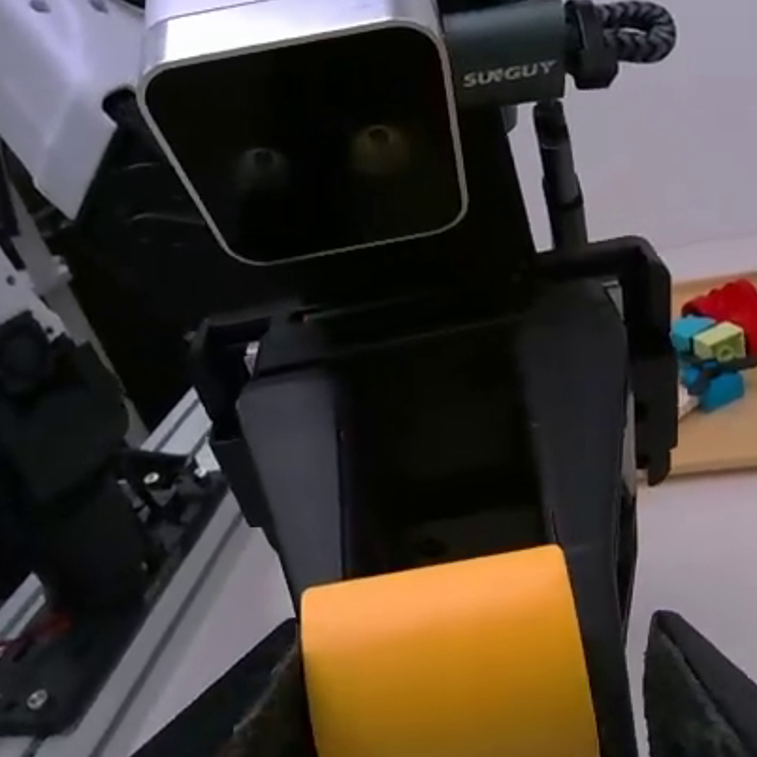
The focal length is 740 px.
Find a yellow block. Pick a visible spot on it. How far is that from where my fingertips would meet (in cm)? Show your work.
Where the fingertips would meet: at (484, 656), depth ~ 9.5 cm
Yellow block: at (445, 669), depth ~ 8.2 cm
Ahead = object depth - fingertip depth = 8.2 - 9.5 = -1.3 cm
Right of the fingertips ~ -0.4 cm
Down from the fingertips ~ -0.3 cm
Total distance = sqrt(ahead**2 + right**2 + down**2) = sqrt((-1.3)**2 + (-0.4)**2 + (-0.3)**2) = 1.4 cm
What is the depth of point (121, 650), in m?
0.41
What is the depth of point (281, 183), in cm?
11.6
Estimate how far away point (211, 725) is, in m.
0.07
